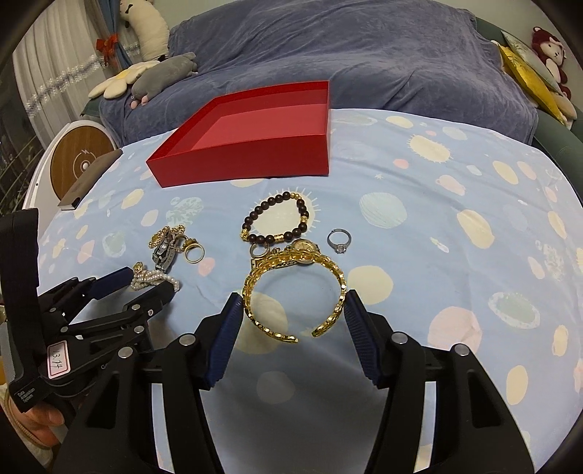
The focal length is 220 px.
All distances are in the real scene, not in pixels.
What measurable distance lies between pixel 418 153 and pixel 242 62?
1141 mm

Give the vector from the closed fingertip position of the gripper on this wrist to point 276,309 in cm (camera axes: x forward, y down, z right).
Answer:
(2.6, 1.5, -1.2)

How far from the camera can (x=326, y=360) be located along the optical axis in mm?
128

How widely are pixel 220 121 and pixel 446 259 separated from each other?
44.9 centimetres

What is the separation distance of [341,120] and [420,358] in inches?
13.95

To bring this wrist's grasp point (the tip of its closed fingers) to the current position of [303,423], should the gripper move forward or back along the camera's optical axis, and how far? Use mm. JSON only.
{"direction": "back", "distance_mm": 26}

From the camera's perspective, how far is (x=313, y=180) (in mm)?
238

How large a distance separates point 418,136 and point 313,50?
91.9 cm

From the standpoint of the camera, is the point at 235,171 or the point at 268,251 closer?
the point at 268,251

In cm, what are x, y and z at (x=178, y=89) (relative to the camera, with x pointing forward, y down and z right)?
(80.9, -70.8, -54.4)

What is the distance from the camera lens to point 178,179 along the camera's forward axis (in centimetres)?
27.1

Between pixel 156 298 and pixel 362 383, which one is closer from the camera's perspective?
pixel 362 383

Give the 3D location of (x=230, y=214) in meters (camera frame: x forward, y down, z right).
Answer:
(0.225, -0.023, -0.063)

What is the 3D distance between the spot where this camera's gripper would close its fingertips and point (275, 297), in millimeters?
36

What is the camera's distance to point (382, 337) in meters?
0.08

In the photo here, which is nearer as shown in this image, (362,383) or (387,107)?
(362,383)

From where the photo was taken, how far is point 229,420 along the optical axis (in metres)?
0.11

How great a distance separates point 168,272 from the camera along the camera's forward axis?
190mm

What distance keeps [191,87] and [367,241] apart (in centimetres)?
104.5

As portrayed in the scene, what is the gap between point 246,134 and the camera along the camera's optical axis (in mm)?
340

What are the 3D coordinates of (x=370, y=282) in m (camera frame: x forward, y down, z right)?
(0.159, 0.034, 0.059)

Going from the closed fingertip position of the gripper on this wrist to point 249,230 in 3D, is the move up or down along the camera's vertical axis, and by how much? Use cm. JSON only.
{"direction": "up", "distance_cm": 4.2}

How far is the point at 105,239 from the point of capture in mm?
241

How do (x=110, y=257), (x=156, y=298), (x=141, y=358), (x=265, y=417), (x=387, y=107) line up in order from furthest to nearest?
(x=387, y=107) → (x=110, y=257) → (x=156, y=298) → (x=265, y=417) → (x=141, y=358)

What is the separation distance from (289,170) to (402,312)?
18.1 cm

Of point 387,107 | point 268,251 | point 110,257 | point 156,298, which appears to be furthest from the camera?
point 387,107

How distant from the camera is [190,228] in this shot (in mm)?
223
